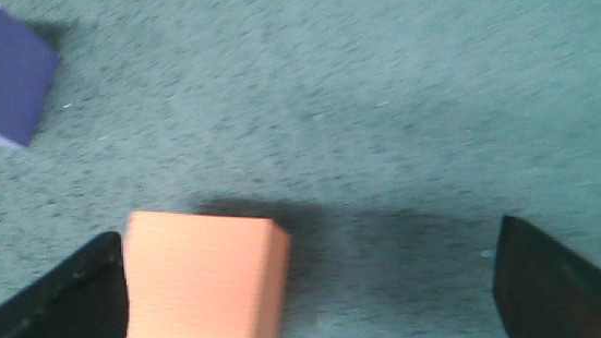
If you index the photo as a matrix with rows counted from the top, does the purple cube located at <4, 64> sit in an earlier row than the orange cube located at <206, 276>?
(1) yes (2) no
(1)

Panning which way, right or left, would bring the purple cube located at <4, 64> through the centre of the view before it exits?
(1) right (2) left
(2)

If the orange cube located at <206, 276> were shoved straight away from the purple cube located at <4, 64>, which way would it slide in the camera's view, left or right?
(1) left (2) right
(2)

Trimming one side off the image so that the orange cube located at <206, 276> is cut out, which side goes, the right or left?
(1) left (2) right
(1)

